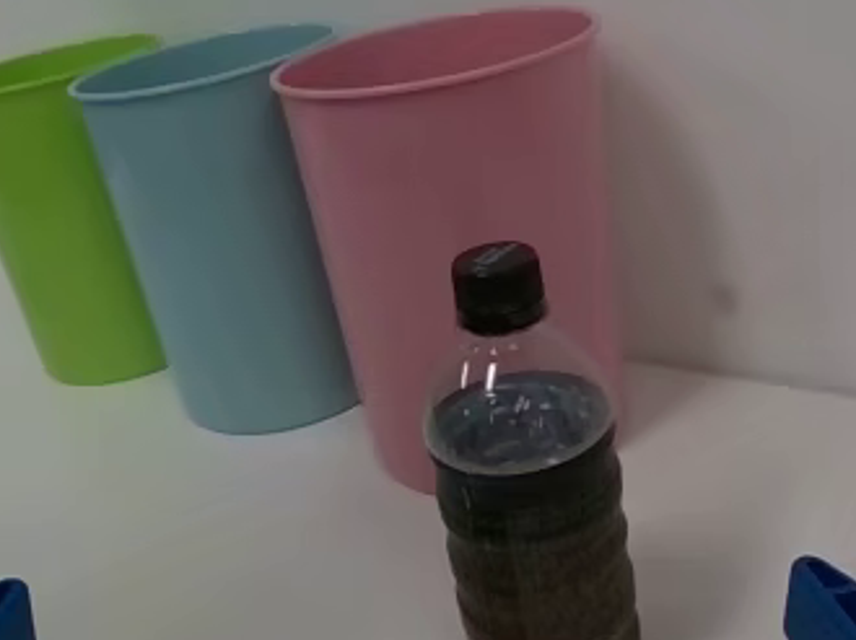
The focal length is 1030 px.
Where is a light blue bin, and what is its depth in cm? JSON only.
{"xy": [226, 218], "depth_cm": 57.9}
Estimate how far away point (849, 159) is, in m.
0.501
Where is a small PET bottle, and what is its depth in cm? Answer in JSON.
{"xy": [533, 493], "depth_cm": 34.9}
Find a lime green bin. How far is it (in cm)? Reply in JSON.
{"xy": [53, 208], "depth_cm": 68.4}
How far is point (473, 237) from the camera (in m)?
0.469
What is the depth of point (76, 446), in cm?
67.0
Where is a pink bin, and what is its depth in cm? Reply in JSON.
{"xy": [465, 224], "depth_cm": 46.6}
